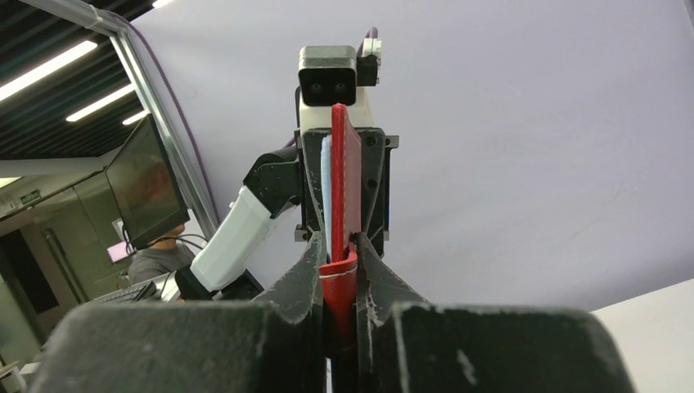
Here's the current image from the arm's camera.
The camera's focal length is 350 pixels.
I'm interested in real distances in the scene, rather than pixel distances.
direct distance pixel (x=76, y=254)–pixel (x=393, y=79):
508.6cm
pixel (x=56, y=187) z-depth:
425.0cm
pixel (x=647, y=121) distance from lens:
65.5cm
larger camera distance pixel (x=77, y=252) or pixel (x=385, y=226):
Pixel (x=77, y=252)
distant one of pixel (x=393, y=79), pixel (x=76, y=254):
Pixel (x=76, y=254)
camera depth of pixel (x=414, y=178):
72.6cm
